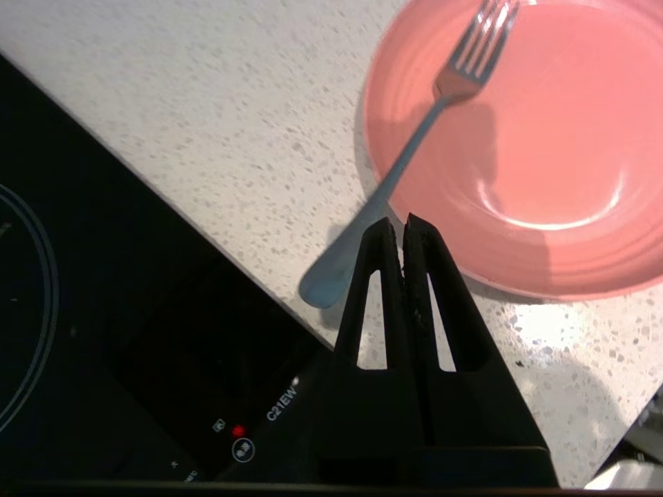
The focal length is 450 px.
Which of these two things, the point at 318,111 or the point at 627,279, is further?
the point at 318,111

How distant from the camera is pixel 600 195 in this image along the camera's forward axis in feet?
0.74

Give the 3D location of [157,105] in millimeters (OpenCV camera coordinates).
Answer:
(-111, -92, 293)

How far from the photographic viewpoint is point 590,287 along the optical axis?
0.20 m

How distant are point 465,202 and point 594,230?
0.07 metres

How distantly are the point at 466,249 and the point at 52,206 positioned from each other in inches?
9.84

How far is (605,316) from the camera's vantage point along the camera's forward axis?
0.732 ft

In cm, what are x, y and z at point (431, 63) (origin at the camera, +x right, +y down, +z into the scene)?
(5.6, -10.4, 24.9)

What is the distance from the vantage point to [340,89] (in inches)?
10.80

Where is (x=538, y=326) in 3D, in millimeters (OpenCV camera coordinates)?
(108, 41, 228)

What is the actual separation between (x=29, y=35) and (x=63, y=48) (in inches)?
1.18

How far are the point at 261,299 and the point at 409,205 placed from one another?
98 millimetres

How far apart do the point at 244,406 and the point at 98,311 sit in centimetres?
10.4

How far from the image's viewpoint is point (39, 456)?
0.828 feet

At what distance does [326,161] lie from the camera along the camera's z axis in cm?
26.6

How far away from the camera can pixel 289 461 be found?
231 mm

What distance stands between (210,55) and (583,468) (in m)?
0.32

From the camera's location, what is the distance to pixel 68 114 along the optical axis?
0.30 m

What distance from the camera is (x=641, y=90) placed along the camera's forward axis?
227 millimetres
